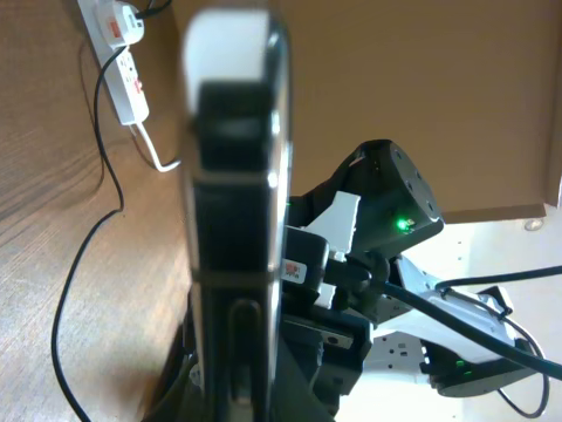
1. Roughly how far is the point at (377, 16) from the point at (336, 345) in the actual scene? Give it in meters. Round it.
In the real scene, the point at (377, 16) and the point at (336, 345) are separated by 0.76 m, point to point.
2. how far away is the point at (474, 41) from the camera in this shot
Give it in meters. Round it.
The camera sees the point at (474, 41) at a depth of 0.79 m.
3. Checking: how far is the point at (66, 181) from my camera right now? Give it in meters. Round it.
The depth of the point at (66, 181) is 0.39 m.
4. What distance separates the point at (170, 194) from the camera? Give it in meters. Round it.
The point at (170, 194) is at a depth of 0.66 m.
5. Find which of the point at (268, 383) and the point at (305, 118) lies farther from the camera.
In terms of distance to the camera, between the point at (268, 383) and the point at (305, 118) the larger belongs to the point at (305, 118).
6. camera to the point at (377, 16) distance pls
Give it in meters. Round it.
The depth of the point at (377, 16) is 0.78 m.
